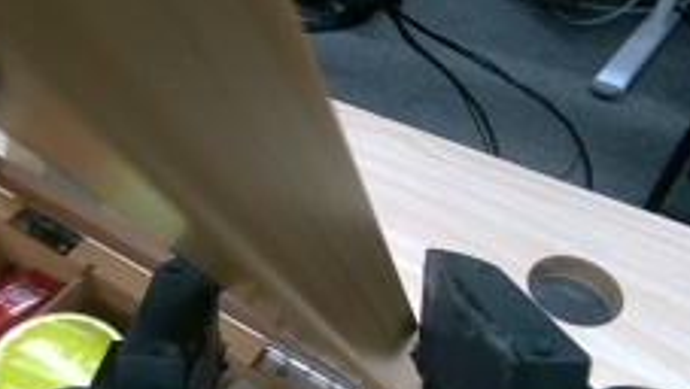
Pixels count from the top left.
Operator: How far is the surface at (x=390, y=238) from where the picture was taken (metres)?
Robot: Looks like 0.393 metres.
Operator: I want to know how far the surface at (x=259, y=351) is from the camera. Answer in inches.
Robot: The depth is 9.4 inches.
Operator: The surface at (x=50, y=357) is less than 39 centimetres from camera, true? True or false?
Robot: True.
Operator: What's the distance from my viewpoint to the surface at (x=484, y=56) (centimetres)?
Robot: I'd estimate 175.7 centimetres.
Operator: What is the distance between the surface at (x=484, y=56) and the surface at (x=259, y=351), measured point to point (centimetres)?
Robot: They're about 161.5 centimetres apart.
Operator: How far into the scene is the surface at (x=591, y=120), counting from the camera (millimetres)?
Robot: I'd say 1580 millimetres.
